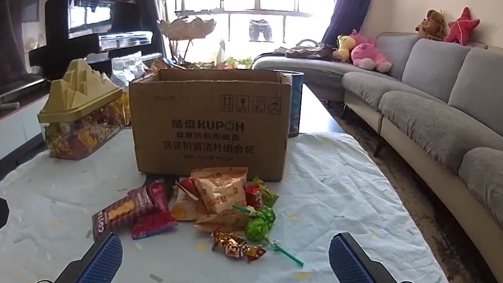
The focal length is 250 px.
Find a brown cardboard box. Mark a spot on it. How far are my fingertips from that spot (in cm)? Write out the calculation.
Where the fingertips would meet: at (227, 227), depth ≈ 12.9 cm
Brown cardboard box: at (193, 118), depth ≈ 34.7 cm
Ahead = object depth - fingertip depth = 34.7 - 12.9 = 21.8 cm
Right of the fingertips ≈ -4.5 cm
Down from the fingertips ≈ -9.0 cm
Distance = sqrt(ahead^2 + right^2 + down^2) = sqrt(21.8^2 + (-4.5)^2 + (-9.0)^2) = 24.0 cm
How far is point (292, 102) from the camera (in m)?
0.511
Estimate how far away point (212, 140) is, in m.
0.359
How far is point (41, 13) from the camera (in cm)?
137.8
